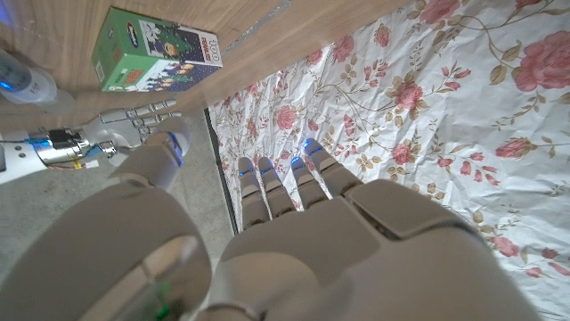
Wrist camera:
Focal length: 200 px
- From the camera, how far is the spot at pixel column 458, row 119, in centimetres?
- 40.4 centimetres, roughly.
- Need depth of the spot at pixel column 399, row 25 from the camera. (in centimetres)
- Roughly 44.7 centimetres.
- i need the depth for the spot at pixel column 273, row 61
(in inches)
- Close to 23.1 inches.
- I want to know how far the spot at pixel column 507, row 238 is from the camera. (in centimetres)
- It's about 38.5 centimetres away.
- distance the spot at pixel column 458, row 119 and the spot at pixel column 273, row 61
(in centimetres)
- ~46.4 centimetres
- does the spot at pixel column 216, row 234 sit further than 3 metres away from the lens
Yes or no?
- No.
